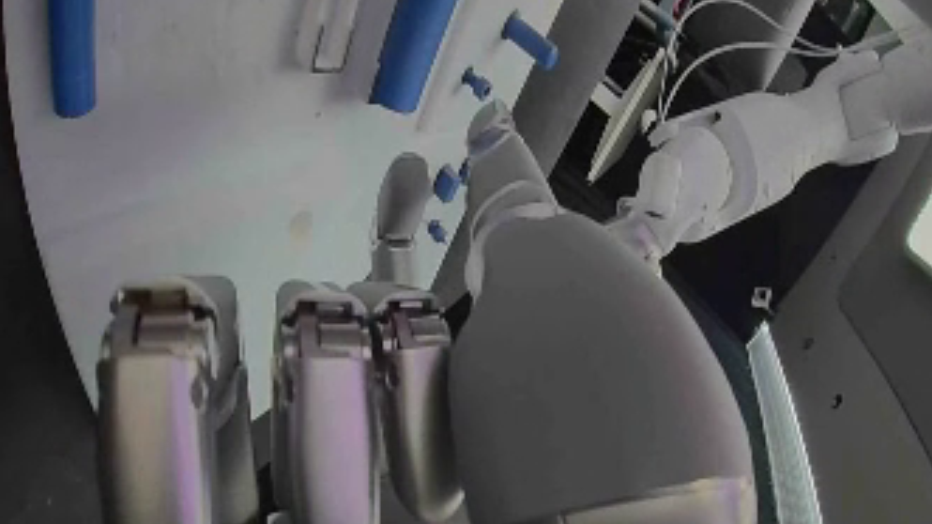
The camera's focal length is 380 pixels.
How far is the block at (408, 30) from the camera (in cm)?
17.9
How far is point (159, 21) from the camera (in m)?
0.09
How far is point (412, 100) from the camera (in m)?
0.19
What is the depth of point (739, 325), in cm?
246.9
